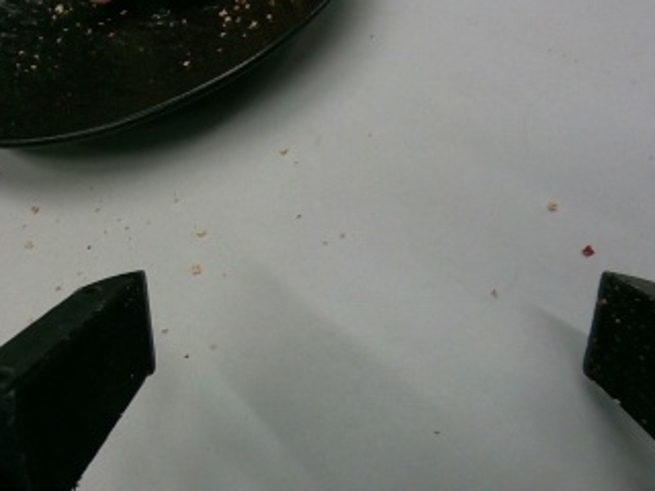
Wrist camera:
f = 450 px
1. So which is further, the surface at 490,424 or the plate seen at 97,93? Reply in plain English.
The plate seen at 97,93 is the more distant one.
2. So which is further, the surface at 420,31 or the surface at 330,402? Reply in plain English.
The surface at 420,31 is the more distant one.
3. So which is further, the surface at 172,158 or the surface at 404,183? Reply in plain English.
The surface at 172,158 is the more distant one.
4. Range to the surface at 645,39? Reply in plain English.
About 6 in.
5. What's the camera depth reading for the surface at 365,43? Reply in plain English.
Depth: 7 in.
